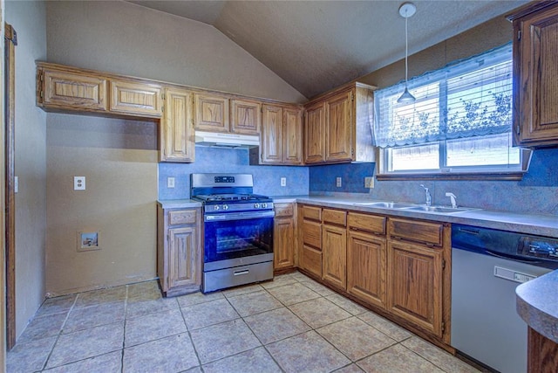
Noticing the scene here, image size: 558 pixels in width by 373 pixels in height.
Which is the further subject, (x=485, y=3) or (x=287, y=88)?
(x=287, y=88)

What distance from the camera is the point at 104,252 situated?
297 cm

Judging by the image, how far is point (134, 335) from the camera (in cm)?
208

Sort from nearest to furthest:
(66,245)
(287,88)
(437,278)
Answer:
(437,278) < (66,245) < (287,88)

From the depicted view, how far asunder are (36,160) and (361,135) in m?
3.10

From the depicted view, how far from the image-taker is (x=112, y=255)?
3.01 meters

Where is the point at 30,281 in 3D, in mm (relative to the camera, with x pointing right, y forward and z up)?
(-2076, 2320, -795)

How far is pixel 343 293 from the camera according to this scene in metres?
2.75

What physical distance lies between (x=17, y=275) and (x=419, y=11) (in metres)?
3.74

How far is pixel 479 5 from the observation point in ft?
6.74

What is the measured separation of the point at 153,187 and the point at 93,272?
1.07m

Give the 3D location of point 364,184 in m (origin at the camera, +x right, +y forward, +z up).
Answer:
(1.00, 3.26, 0.02)

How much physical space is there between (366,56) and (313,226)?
1.93m

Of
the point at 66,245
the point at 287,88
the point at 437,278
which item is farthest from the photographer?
the point at 287,88

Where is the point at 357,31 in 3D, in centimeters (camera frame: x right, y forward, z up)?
(76, 269, 149)

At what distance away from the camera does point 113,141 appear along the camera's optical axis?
9.85 feet

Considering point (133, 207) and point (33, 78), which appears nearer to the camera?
point (33, 78)

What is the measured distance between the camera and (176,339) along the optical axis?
2.03m

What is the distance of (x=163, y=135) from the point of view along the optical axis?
9.69 ft

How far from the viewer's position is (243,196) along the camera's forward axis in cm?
330

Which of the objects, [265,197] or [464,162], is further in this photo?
[265,197]

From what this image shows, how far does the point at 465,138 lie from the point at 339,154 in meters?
1.20

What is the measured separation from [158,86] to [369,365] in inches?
121
